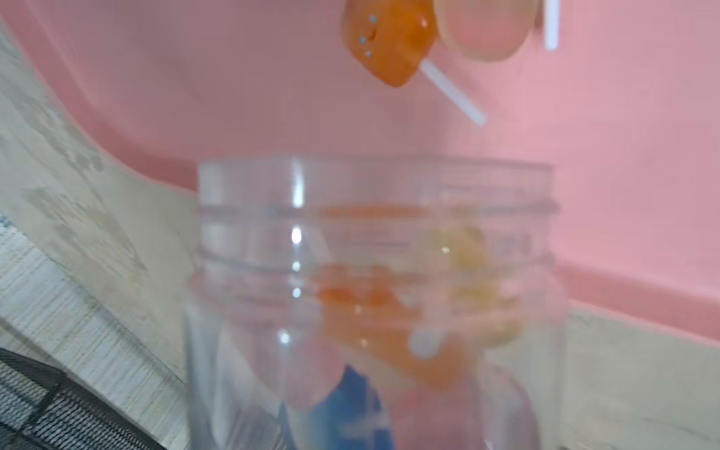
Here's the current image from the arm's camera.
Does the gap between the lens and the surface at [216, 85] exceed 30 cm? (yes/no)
No.
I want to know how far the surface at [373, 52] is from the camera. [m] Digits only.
0.108
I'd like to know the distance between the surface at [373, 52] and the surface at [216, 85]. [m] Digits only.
0.069
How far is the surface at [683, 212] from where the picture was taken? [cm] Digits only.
11.0
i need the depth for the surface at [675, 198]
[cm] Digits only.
10.8
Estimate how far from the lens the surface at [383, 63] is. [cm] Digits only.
10.9
